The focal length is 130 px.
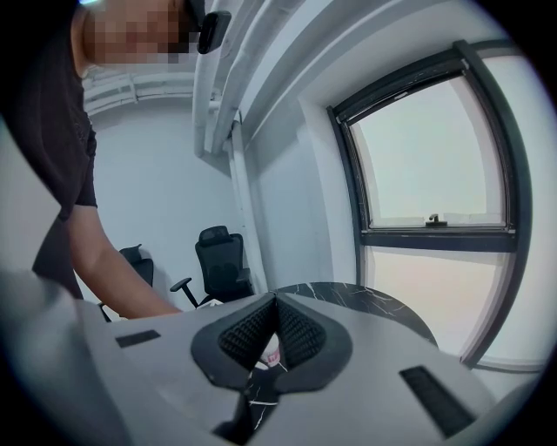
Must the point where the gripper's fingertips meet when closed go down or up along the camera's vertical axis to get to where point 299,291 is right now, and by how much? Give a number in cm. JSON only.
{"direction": "down", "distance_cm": 28.3}

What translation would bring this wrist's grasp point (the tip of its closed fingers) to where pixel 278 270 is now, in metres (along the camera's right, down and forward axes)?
(0.004, 0.353, 1.110)

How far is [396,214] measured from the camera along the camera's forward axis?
1.998 ft

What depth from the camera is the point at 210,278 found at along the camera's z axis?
1179 mm

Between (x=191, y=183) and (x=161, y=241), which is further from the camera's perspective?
(x=191, y=183)

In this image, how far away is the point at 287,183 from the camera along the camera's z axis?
848 mm

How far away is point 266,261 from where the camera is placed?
4.601ft

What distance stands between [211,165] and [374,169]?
154.9 cm

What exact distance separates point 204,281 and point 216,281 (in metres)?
0.128

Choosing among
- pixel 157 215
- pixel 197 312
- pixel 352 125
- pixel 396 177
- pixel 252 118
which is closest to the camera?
pixel 197 312

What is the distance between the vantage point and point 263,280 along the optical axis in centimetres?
111.2

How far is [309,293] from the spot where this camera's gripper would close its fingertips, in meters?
0.608

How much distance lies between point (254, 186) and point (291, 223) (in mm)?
623

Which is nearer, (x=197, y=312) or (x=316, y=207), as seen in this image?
(x=197, y=312)

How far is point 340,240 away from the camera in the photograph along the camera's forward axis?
684 millimetres

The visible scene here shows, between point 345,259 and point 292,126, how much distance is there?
2.812 ft

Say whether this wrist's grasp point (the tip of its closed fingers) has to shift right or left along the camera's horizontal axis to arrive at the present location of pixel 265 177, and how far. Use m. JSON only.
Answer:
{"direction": "left", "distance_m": 0.100}

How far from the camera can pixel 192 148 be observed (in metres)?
1.211

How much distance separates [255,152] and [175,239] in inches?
46.25

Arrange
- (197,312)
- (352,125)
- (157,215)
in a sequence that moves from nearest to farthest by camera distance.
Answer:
1. (197,312)
2. (352,125)
3. (157,215)

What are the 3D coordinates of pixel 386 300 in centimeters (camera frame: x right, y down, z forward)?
(44.0, 29.7, 40.3)

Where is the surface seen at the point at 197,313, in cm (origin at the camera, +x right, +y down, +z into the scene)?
(-5.1, 5.4, 6.7)

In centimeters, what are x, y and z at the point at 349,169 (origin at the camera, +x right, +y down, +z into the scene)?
(43.1, -35.4, 70.5)

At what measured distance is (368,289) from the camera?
514mm

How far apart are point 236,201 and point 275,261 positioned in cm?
67.7

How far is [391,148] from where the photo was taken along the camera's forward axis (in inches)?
20.82
